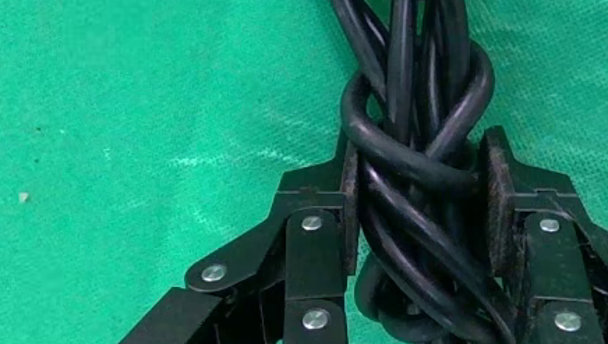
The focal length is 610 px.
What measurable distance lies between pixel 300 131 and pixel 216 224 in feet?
0.116

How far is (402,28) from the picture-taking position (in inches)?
5.37

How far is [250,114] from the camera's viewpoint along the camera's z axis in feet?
0.540

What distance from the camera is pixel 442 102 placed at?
142mm

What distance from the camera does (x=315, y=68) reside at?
0.158m

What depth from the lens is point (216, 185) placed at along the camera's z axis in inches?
6.70

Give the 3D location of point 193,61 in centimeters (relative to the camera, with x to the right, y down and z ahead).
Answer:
(-2.9, -2.9, 16.5)

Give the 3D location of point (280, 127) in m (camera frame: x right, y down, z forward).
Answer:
(-0.006, -0.012, 0.163)

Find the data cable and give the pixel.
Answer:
[410, 123]

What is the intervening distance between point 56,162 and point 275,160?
6.2 cm

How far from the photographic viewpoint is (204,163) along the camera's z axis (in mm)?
170

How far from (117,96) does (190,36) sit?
2.6 cm

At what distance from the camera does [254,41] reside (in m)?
0.160

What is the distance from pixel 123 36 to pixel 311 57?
0.051m

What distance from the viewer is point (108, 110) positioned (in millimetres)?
172
